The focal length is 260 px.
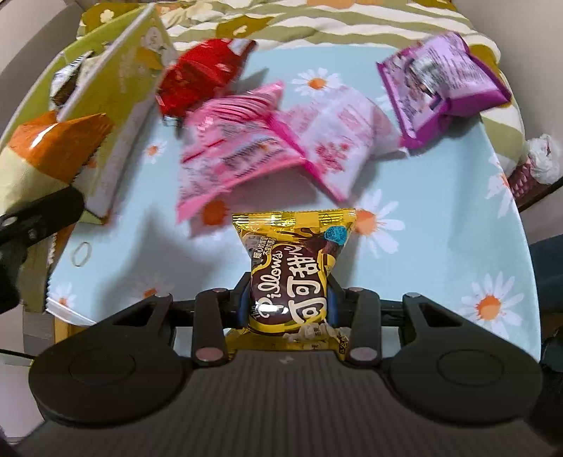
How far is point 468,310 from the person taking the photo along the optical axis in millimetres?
146

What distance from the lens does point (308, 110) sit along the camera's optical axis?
0.20m

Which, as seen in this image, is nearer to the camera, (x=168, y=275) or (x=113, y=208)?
(x=168, y=275)

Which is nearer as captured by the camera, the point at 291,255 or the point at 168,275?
the point at 291,255

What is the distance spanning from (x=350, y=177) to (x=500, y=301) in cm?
14.8

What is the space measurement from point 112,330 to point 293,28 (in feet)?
2.62

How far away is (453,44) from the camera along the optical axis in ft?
0.56

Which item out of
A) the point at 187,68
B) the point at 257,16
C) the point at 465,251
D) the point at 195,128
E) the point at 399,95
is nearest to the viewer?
the point at 465,251

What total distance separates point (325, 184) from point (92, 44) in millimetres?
480

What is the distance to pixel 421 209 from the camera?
0.20 metres

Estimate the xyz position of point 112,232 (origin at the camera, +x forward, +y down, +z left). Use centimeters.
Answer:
(25.3, 1.7, 19.8)

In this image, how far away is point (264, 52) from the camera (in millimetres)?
323

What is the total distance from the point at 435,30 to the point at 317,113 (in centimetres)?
75.3

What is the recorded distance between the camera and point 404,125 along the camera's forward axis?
228 mm

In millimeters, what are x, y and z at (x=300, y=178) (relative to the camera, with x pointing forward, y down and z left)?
(230, -35, -14)

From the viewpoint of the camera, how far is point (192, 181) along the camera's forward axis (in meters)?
0.19

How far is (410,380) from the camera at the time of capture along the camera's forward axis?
44 millimetres

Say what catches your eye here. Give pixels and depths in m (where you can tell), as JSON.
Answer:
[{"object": "red packet", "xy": [201, 74], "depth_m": 0.219}, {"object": "box wall", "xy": [116, 91], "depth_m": 0.233}, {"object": "blue daisy tablecloth", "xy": [440, 197], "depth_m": 0.198}, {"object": "rubber band", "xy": [82, 254]}, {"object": "orange packet", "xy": [53, 148]}, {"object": "yellow-and-brown cocoa packet", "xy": [290, 271], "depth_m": 0.119}]
